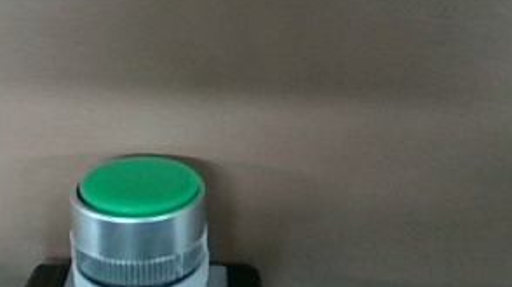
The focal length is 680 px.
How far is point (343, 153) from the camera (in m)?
0.14
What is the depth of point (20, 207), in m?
0.15
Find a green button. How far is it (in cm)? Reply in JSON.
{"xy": [133, 186], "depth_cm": 13.4}
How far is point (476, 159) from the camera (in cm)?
14.2
